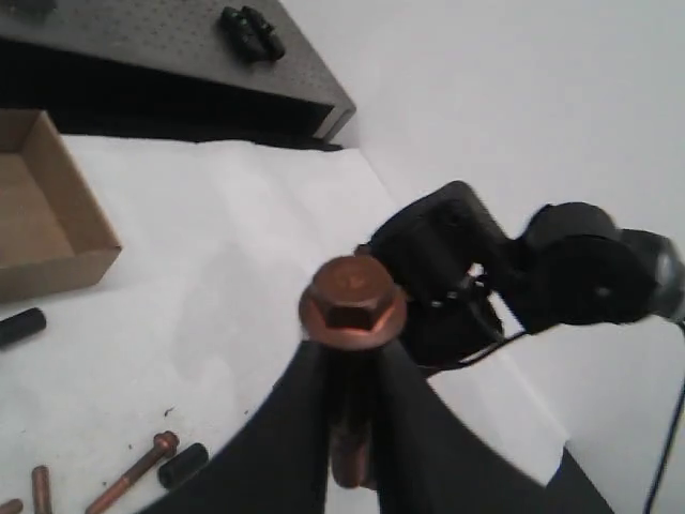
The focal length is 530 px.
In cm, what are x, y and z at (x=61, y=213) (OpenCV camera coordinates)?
(-23.7, -1.7, 44.8)

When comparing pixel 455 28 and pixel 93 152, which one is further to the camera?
pixel 455 28

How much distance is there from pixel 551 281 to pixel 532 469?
18.61 inches

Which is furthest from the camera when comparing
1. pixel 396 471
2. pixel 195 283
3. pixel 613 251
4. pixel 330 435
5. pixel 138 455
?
pixel 195 283

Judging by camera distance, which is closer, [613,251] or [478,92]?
[613,251]

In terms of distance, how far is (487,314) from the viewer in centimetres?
33.1

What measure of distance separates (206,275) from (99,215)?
131mm

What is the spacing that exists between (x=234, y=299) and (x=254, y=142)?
31.5 centimetres

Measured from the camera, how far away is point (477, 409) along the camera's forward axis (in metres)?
0.691

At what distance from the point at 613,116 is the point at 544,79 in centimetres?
10.9

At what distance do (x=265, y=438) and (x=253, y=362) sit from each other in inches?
17.14

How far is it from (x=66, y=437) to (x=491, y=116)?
2.271 ft

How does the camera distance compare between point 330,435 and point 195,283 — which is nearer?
point 330,435

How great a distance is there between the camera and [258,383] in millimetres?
485

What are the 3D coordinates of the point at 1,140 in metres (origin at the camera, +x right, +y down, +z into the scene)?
(-0.287, -0.079, 0.448)

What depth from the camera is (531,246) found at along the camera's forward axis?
32.7 centimetres

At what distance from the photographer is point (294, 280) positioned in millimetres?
614

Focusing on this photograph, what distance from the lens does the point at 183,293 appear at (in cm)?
49.4

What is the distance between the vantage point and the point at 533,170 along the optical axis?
784 mm

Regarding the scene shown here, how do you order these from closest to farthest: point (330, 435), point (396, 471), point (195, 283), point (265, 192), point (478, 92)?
1. point (396, 471)
2. point (330, 435)
3. point (195, 283)
4. point (265, 192)
5. point (478, 92)

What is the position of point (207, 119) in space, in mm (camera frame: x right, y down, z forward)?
(-185, -156, 720)

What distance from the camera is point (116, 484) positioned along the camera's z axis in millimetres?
349

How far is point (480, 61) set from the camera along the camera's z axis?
0.814 meters
